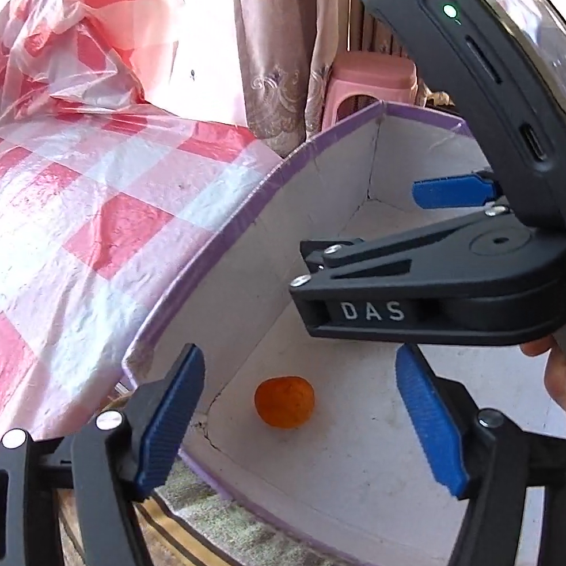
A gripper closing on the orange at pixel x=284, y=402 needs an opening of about 0.04 m.
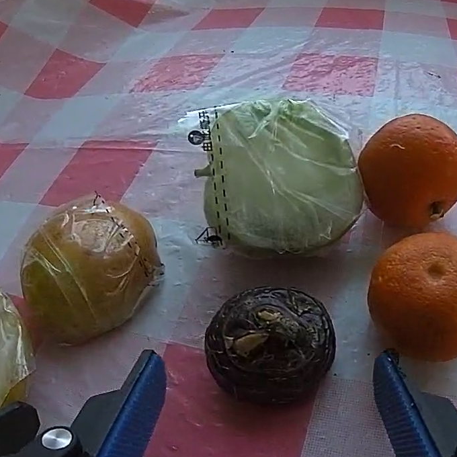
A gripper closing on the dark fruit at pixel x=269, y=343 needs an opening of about 0.04 m.
